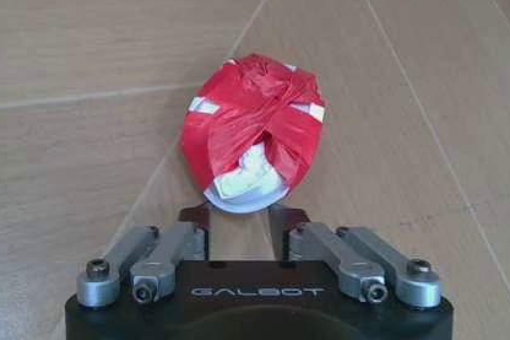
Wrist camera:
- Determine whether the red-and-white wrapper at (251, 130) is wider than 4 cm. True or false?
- true
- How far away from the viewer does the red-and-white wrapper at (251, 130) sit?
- 21.6 cm
